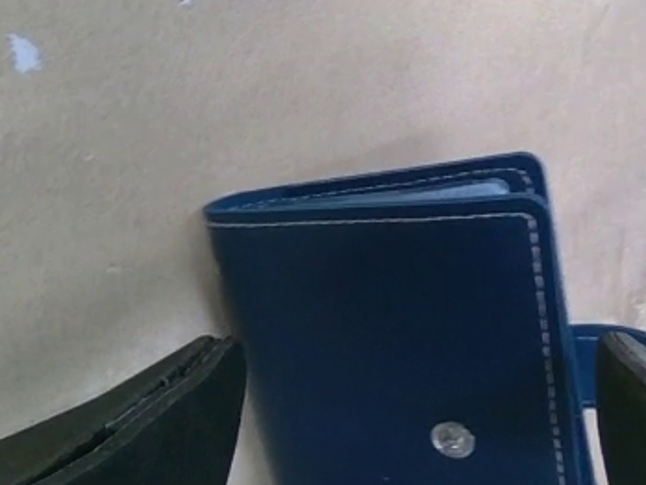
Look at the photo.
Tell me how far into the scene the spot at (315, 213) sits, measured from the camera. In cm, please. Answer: 16.6 centimetres
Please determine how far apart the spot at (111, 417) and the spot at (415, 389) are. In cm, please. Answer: 7.9 centimetres
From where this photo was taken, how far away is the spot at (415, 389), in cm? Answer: 16.8 centimetres
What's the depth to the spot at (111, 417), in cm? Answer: 10.4 centimetres
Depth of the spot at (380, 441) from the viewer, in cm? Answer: 17.6 centimetres
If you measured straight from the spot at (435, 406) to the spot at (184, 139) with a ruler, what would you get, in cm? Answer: 7.9 centimetres
